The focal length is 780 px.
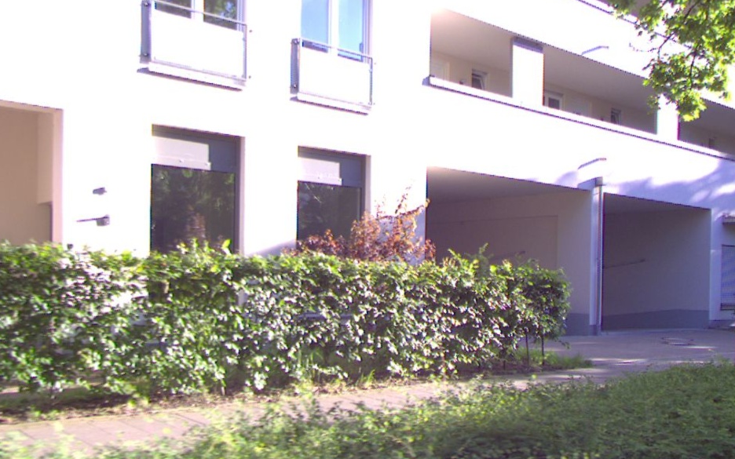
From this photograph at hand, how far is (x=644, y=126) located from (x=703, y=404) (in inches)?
837

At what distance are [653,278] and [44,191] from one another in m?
19.6

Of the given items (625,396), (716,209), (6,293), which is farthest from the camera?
(716,209)

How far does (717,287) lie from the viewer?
24.2 meters

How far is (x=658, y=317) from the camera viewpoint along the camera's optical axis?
2546 cm

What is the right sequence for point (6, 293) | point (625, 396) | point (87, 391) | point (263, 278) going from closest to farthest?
point (625, 396)
point (6, 293)
point (87, 391)
point (263, 278)

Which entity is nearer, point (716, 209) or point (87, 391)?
point (87, 391)

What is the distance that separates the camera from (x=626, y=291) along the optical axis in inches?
1039

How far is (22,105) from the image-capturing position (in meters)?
11.3

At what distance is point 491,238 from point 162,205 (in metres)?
10.1

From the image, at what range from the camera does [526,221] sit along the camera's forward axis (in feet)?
71.4

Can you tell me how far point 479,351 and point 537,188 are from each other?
1028 cm

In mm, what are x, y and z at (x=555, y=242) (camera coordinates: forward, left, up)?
(21011, -5032, -372)

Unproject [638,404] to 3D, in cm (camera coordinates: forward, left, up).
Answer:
(611, -213, -133)

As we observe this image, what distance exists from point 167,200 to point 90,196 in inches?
188

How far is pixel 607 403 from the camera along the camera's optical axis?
6.02 meters

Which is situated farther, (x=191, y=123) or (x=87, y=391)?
(x=191, y=123)

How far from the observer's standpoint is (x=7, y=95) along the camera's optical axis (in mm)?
10808

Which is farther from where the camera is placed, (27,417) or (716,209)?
(716,209)

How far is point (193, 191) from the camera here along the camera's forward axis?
16.1 m

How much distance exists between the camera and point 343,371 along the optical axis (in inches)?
409

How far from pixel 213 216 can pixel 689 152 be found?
584 inches

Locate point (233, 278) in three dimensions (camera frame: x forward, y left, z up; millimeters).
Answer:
(8236, 1424, -513)
